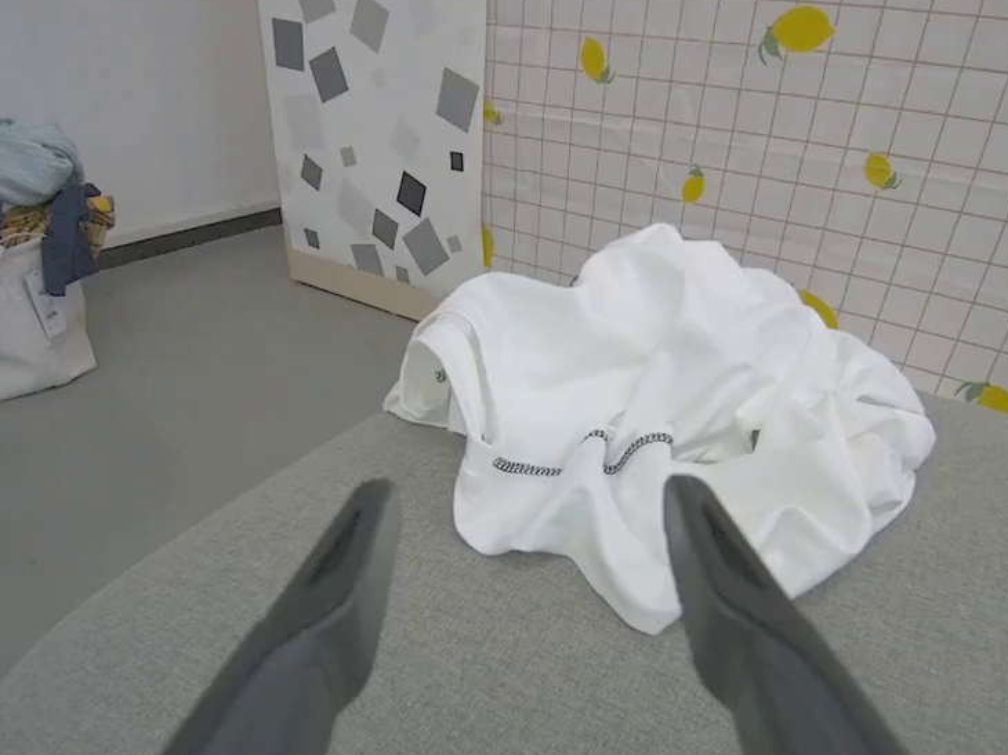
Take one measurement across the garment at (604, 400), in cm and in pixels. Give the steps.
Real size ≈ 23.4 cm
Edges: (431, 315), (875, 533)
Size in pixels = sqrt((875 - 431)^2 + (533 - 315)^2) = 495 px
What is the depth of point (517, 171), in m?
1.132
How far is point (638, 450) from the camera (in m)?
0.335
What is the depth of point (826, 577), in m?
0.277
